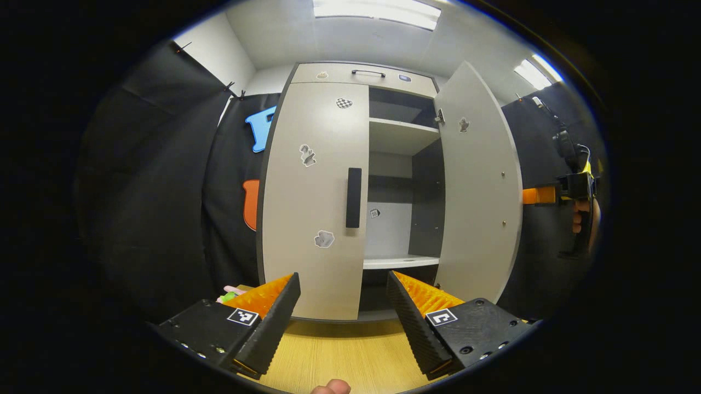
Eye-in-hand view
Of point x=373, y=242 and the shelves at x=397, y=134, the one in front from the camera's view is the shelves at x=397, y=134.
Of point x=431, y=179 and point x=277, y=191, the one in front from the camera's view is point x=277, y=191.
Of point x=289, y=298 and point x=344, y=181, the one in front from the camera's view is point x=289, y=298.
